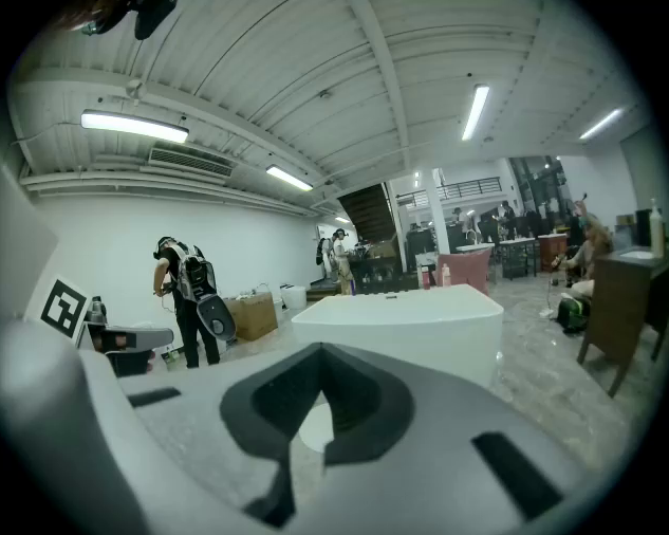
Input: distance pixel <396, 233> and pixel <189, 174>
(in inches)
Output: ~163.8 inches
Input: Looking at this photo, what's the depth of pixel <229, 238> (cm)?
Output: About 271.4 centimeters from the camera.
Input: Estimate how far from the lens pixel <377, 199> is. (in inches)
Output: Approximately 169.3 inches.
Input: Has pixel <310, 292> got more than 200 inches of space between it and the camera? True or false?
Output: False.
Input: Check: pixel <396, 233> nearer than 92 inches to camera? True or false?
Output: False.
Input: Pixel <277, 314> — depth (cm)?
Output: 284.4 centimeters or so.
